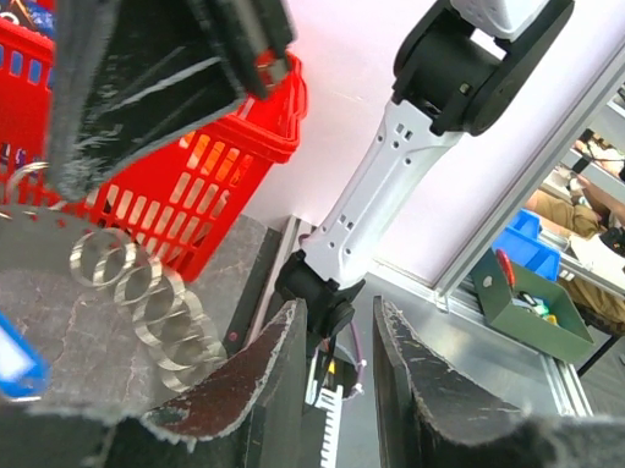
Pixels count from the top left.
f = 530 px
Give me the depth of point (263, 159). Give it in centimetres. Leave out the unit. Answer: 53.4
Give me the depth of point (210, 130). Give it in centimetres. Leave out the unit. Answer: 51.0
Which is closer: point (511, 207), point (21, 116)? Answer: point (21, 116)
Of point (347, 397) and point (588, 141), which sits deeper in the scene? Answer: point (588, 141)
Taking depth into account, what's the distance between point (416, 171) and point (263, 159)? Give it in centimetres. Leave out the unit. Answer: 15.4
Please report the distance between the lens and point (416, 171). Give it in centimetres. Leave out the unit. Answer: 48.1
